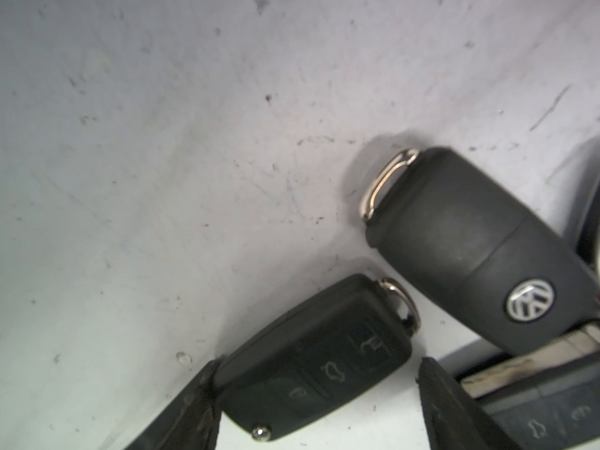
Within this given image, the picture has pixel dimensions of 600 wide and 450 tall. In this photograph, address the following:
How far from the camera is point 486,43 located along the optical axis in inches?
2.38

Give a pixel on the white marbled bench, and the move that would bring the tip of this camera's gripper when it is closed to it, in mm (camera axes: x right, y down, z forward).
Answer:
[140,156], offset (-50, -69, -22)

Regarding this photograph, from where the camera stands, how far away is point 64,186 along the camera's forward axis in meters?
0.077

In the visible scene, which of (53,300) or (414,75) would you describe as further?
(53,300)

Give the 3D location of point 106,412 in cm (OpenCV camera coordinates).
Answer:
(-7.8, 7.1, 10.5)

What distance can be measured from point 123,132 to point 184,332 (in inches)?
2.50

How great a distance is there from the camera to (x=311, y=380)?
0.076 m

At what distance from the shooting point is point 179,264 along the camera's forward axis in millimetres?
83

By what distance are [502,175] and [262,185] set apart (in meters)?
0.069

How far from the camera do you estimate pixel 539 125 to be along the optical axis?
0.214 ft

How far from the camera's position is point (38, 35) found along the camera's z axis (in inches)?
2.59

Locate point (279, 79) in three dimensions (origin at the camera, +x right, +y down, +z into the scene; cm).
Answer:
(-0.5, -3.5, 6.6)

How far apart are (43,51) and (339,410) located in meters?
0.141

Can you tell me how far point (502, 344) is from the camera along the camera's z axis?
0.071 metres

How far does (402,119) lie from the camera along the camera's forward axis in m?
0.067

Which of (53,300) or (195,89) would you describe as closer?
(195,89)

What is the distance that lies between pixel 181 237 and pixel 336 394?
2.62 inches
